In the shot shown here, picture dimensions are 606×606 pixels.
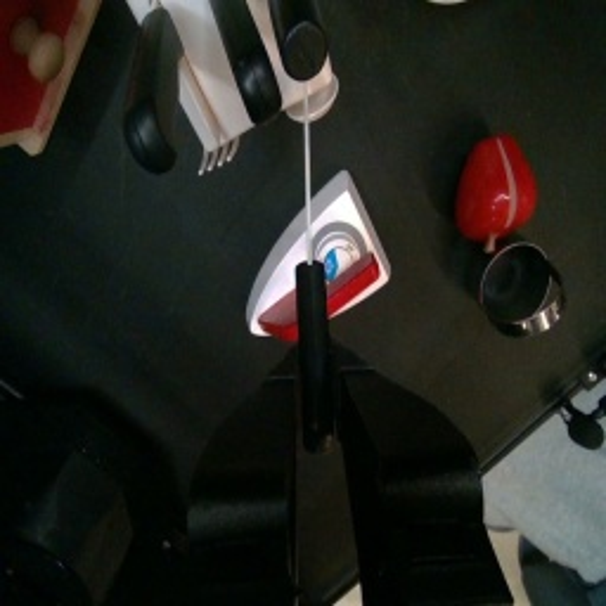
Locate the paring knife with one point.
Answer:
[308, 339]

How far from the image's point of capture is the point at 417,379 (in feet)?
1.170

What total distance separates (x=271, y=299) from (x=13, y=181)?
217mm

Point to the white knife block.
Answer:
[211, 69]

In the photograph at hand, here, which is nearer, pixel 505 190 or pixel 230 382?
pixel 505 190

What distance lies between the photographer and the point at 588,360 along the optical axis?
0.352 meters

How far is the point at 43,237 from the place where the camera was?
1.011 ft

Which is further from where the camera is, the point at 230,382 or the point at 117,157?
the point at 230,382

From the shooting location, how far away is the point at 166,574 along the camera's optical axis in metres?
0.417

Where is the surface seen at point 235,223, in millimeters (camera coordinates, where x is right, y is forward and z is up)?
(-56, 304, 50)

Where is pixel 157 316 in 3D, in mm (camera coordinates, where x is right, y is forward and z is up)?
(-132, 333, -7)

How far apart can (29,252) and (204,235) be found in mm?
152

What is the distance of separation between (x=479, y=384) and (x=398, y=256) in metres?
0.134

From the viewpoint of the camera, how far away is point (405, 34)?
260mm

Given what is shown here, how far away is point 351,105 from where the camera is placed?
0.905 ft

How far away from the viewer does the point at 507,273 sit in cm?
32.3

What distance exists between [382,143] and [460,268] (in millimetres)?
108

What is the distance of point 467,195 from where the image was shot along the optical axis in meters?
0.270
